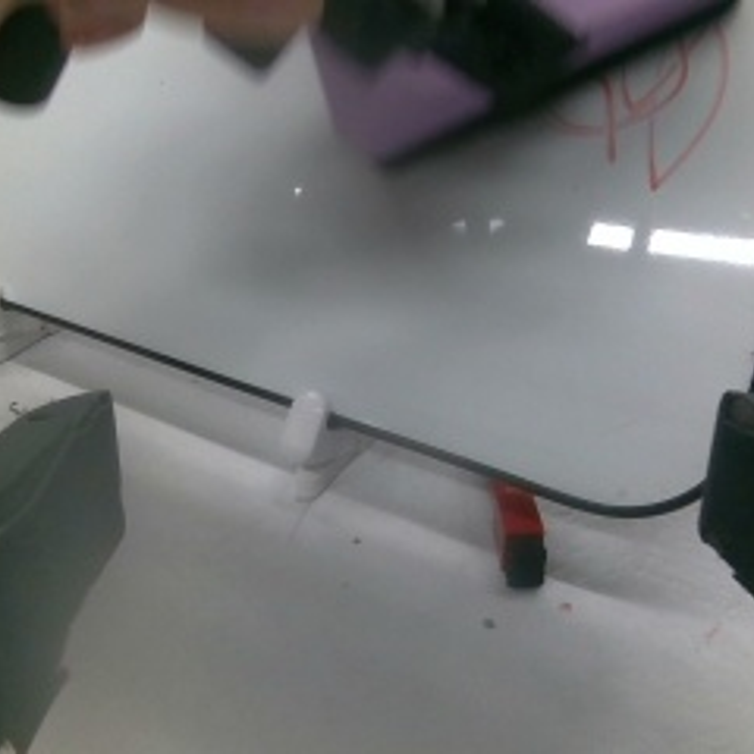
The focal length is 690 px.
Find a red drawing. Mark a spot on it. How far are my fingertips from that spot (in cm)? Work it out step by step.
Where the fingertips would meet: pixel (401, 416), depth ≈ 11.2 cm
Red drawing: pixel (639, 102), depth ≈ 18.3 cm
Forward = object depth − fingertip depth = 18.3 − 11.2 = 7.1 cm
Right of the fingertips ≈ 7.0 cm
Down from the fingertips ≈ -8.0 cm
Total distance = √(forward² + right² + down²) = √(7.1² + 7.0² + (-8.0)²) = 12.8 cm
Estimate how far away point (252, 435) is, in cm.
25.0
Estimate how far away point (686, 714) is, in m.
0.159
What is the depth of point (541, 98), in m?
0.194
